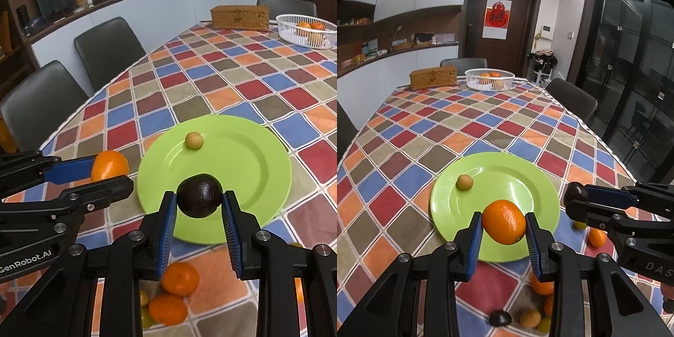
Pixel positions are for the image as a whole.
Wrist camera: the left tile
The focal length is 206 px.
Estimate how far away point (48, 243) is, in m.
0.067
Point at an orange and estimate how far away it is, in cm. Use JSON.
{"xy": [109, 165], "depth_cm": 15.9}
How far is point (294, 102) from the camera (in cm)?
39.6
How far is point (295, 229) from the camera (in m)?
0.222
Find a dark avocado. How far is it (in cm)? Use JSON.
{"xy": [200, 195], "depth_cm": 11.8}
